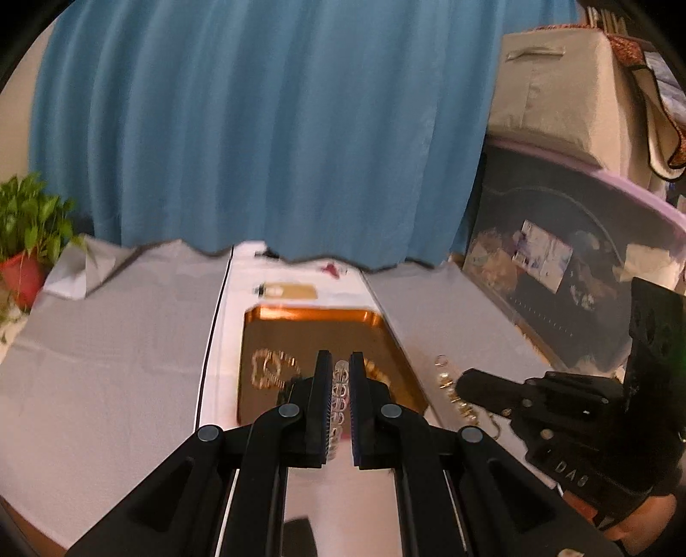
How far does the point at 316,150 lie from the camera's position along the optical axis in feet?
1.582

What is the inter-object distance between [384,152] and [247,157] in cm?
30.2

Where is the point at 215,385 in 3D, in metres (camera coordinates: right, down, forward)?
(-0.171, 0.129, 0.313)

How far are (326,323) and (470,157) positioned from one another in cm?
52.7

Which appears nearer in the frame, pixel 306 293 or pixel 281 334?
pixel 281 334

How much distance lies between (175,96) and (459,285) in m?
0.873

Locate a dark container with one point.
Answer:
[570,274]

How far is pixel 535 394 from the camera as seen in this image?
12.0 centimetres

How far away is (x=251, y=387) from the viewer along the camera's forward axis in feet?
1.066

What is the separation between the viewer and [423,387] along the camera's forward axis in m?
0.373

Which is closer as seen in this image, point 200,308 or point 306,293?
point 200,308

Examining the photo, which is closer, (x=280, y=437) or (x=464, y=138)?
(x=280, y=437)

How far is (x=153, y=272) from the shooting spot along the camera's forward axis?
0.494 meters

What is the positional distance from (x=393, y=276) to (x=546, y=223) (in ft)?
1.354

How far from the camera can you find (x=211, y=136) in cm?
43.0

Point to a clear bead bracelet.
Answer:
[340,394]

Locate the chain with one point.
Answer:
[455, 390]

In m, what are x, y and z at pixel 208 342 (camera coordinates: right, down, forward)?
(-0.209, 0.082, 0.375)

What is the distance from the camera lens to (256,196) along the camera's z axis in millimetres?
575

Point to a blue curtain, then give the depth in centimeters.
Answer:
[266,129], 48.8 centimeters

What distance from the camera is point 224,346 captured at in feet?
1.240
